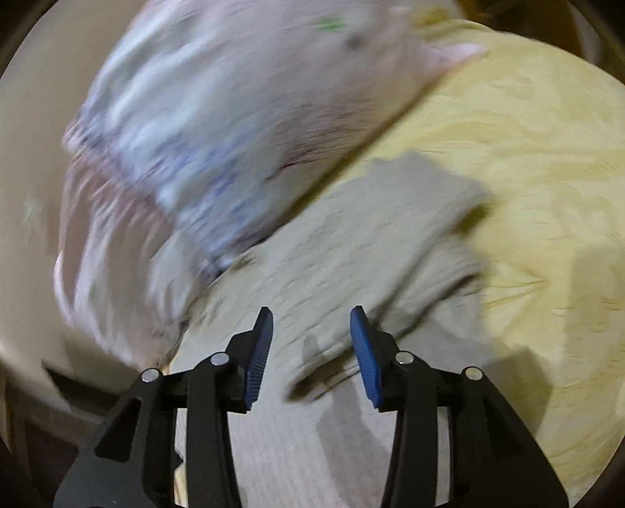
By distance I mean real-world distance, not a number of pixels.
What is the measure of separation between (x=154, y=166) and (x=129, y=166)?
2.14 inches

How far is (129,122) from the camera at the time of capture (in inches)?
7.42

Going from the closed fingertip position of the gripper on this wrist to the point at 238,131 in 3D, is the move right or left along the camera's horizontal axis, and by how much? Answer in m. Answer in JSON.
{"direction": "left", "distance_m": 0.070}

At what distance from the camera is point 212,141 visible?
201mm

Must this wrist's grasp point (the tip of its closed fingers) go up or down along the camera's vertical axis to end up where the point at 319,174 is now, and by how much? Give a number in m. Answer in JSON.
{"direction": "up", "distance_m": 0.121}

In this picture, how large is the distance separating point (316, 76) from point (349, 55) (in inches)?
1.54

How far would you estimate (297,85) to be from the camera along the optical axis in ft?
0.569

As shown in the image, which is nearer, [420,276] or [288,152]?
[420,276]

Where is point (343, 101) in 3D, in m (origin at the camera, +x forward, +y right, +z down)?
(0.187, 0.029, -0.142)

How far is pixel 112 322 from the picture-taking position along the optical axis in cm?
32.0

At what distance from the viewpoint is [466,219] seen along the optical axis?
0.155 metres

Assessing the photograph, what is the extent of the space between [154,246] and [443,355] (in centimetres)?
37.2

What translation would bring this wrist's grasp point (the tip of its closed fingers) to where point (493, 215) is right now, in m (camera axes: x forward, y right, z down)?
(0.009, 0.133, -0.066)

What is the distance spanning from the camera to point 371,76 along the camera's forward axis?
0.570ft

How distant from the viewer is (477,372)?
2.53 inches

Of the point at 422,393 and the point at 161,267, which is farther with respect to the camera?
the point at 161,267

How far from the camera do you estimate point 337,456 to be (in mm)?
144

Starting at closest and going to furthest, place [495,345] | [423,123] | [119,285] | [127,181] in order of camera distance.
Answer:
[495,345]
[423,123]
[127,181]
[119,285]

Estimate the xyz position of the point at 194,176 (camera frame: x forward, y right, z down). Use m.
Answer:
(0.225, -0.125, -0.085)

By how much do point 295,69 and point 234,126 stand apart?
0.253 feet

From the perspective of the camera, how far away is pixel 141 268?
1.006 feet

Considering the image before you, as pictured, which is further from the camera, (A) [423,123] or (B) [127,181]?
(B) [127,181]

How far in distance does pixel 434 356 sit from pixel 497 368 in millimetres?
45

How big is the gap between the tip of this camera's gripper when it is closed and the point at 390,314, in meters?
0.061

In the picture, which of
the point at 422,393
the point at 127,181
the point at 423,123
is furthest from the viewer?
the point at 127,181

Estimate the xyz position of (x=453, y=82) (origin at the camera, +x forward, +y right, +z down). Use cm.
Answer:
(19.3, 16.9, -20.7)

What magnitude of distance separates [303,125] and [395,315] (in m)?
0.180
